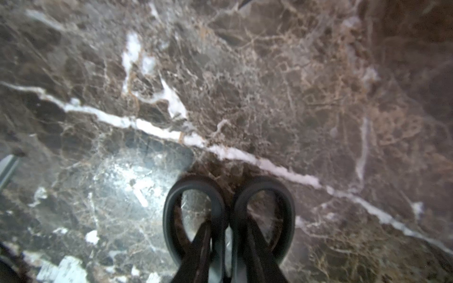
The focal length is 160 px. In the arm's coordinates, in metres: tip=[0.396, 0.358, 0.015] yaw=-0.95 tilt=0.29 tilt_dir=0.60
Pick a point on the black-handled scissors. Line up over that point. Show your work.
Black-handled scissors: pixel (255, 261)
Going straight down, the gripper lands at: (233, 233)
Offset right in the picture ≈ 0.008 m
Offset up in the picture ≈ 0.006 m (as if seen from straight overhead; perspective puts the point's pixel below the landing spot)
Picture right, in the arm's axes = (cos(yaw), sin(yaw)) = (cos(-0.95), sin(-0.95)) = (0.582, -0.813)
Picture up, in the arm's axes = (-sin(yaw), cos(yaw)) = (0.813, 0.582)
Move = offset right · picture right + offset up · picture up = 0.008 · (0.582, -0.813) + 0.006 · (0.813, 0.582) = (0.010, -0.003) m
Target = tip + move = (0.396, 0.358) + (0.010, -0.003) = (0.406, 0.355) m
Length of the move = √(0.010² + (-0.003)²) = 0.010 m
Lined up before the move (within 0.02 m)? 0.010 < 0.02, so yes
